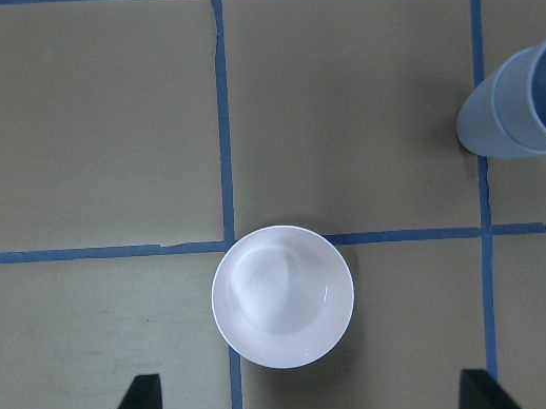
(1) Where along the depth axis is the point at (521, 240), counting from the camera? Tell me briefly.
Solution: The distance from the camera to the point at (521, 240) is 0.469 m.
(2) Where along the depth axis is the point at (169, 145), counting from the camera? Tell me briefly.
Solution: The distance from the camera to the point at (169, 145) is 0.460 m.
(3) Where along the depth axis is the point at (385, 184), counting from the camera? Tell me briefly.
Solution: The distance from the camera to the point at (385, 184) is 0.465 m.
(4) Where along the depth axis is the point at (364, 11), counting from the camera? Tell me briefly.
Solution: The distance from the camera to the point at (364, 11) is 0.456 m.
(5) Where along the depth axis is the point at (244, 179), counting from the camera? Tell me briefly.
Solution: The distance from the camera to the point at (244, 179) is 0.463 m.
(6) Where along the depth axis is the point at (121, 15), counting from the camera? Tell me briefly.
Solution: The distance from the camera to the point at (121, 15) is 0.453 m.
